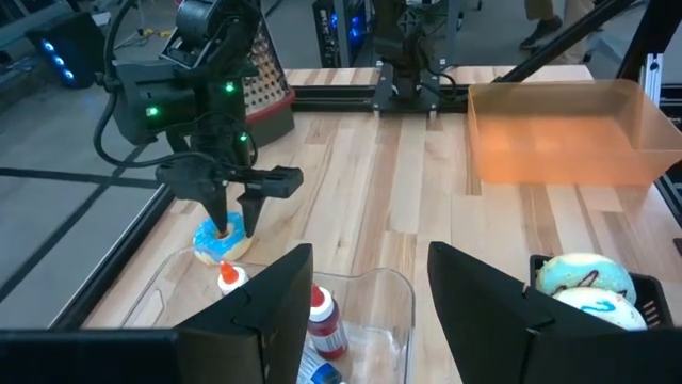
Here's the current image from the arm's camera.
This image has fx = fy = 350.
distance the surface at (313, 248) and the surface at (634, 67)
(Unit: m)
About 0.583 m.
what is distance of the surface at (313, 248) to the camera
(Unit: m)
That's 0.481 m.
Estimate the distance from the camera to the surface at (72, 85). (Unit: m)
Around 3.172 m.
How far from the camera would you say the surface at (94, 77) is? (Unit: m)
The surface at (94, 77) sits about 3.228 m away.
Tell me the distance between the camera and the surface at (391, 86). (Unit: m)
0.716 m, roughly.
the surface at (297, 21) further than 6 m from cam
No
